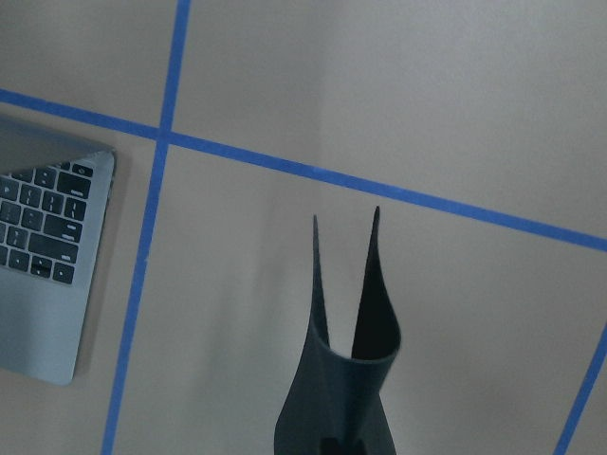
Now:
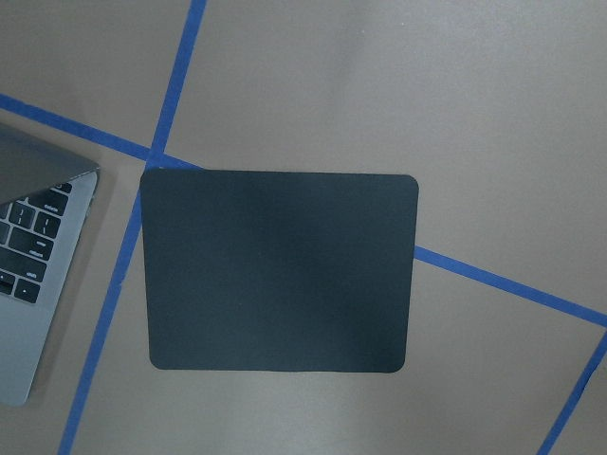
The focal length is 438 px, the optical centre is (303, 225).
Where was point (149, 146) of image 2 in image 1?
[157, 126]
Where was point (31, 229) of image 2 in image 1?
[62, 215]
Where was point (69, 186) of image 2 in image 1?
[90, 170]
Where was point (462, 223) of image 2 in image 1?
[464, 164]
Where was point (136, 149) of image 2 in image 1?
[146, 130]
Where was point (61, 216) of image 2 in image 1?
[86, 199]
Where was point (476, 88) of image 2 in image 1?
[459, 29]
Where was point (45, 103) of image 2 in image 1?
[63, 99]
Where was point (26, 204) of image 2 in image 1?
[55, 191]
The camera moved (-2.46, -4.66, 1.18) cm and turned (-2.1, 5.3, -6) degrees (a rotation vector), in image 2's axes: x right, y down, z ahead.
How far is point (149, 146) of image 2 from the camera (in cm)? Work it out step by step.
Match in image 1: (157, 126)
Lens distortion: small
Corrected for the turn = (157, 126) rotated by (2.1, -5.3, 6) degrees = (121, 88)
Shift in y = 88 − 146 = -58 px
Pixels from centre = 88 − 225 = -137 px
Depth = (focal length × move down − pixels from centre × move ahead) ÷ shift = (438 × (-4.66) − (-137) × 1.18) ÷ (-58) = (-2041.08 − (-161.66)) ÷ (-58) = -1879.42 ÷ (-58) = 32.4 cm
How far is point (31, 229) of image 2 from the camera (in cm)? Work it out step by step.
Match in image 1: (62, 215)
Lens distortion: small
Corrected for the turn = (62, 215) rotated by (2.1, -5.3, 6) degrees = (9, 169)
Shift in y = 169 − 229 = -60 px
Pixels from centre = 169 − 225 = -56 px
Depth = (focal length × move down − pixels from centre × move ahead) ÷ shift = (438 × (-4.66) − (-56) × 1.18) ÷ (-60) = (-2041.08 − (-66.08)) ÷ (-60) = -1975 ÷ (-60) = 32.9 cm
